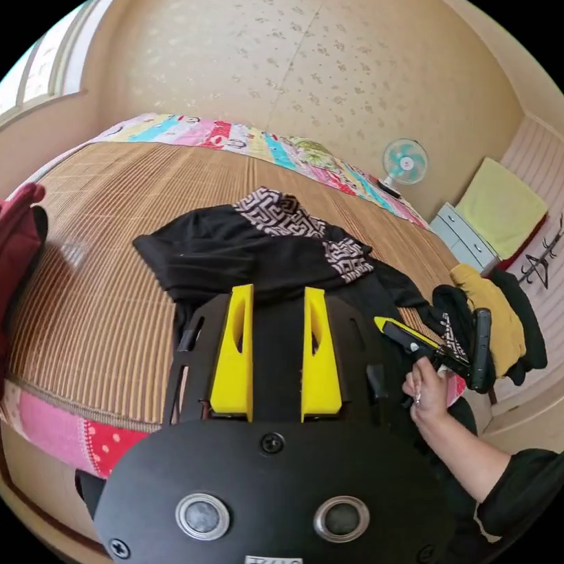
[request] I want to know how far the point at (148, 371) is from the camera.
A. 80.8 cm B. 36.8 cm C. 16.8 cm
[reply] C. 16.8 cm
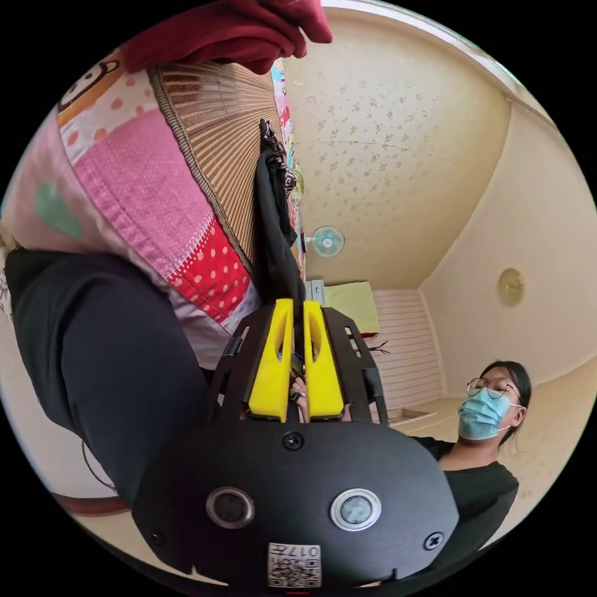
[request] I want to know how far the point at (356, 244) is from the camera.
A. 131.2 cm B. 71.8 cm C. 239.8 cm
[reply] C. 239.8 cm
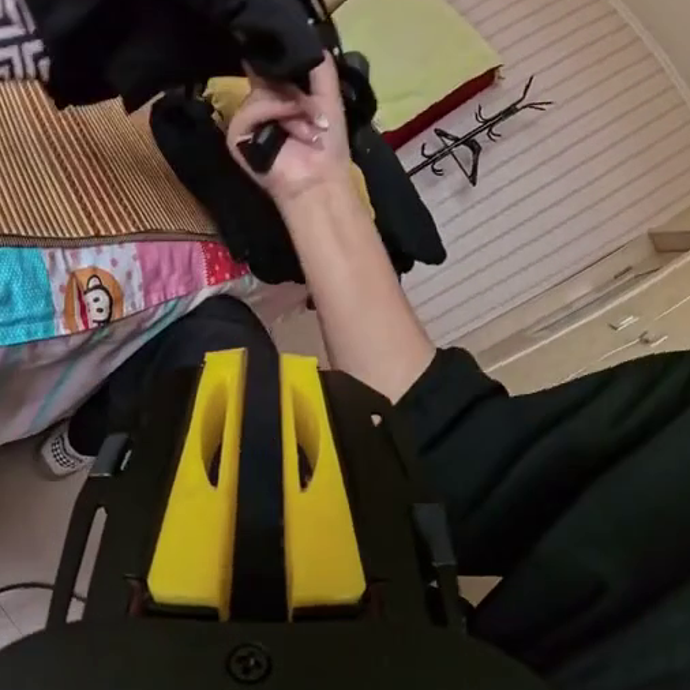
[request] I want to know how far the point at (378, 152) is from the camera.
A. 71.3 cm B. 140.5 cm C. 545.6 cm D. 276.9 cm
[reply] A. 71.3 cm
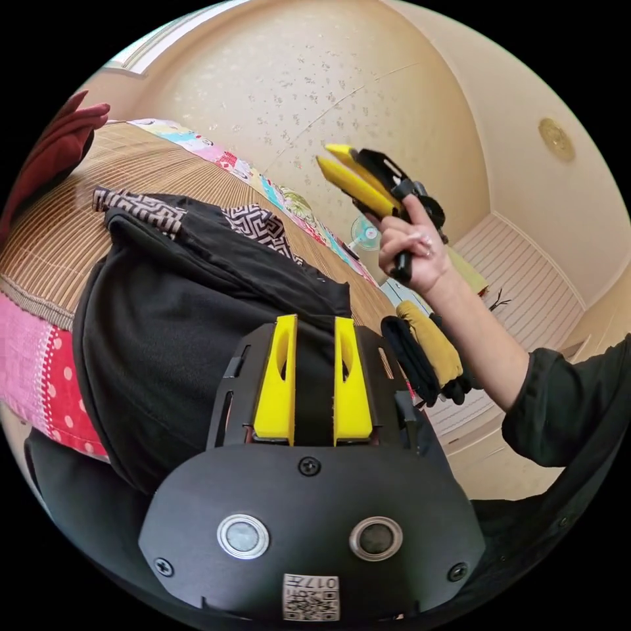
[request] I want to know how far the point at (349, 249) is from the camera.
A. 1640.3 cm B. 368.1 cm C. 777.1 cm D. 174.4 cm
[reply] D. 174.4 cm
